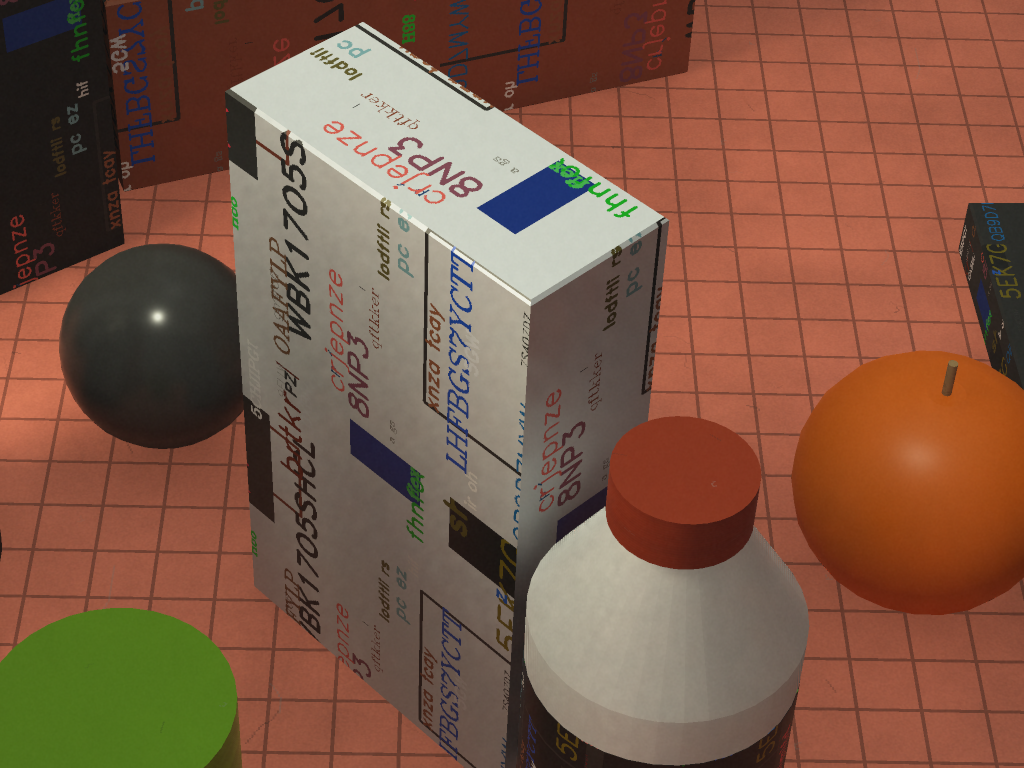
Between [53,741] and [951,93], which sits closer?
[53,741]

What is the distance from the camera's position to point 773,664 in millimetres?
471

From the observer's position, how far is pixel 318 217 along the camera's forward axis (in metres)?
0.500

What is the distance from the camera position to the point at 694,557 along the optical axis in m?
0.453

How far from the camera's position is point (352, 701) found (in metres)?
0.588

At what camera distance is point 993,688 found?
1.966 feet

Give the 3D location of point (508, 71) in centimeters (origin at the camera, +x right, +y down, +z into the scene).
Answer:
(-0.1, -10.3, 76.1)

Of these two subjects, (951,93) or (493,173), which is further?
(951,93)

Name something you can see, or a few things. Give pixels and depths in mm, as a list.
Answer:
- ball (155, 346): 612 mm

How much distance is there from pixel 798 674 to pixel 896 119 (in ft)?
1.111

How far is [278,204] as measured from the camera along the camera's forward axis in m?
0.510

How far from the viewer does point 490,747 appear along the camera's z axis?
0.558 m

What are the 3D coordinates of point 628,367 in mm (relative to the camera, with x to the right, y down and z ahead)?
(25, -4, 497)

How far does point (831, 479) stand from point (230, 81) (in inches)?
9.69

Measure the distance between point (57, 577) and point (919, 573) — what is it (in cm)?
22.6

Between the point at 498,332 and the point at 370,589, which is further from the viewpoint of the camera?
the point at 370,589

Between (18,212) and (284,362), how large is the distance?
17.2 centimetres

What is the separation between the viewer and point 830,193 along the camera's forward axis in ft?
2.451
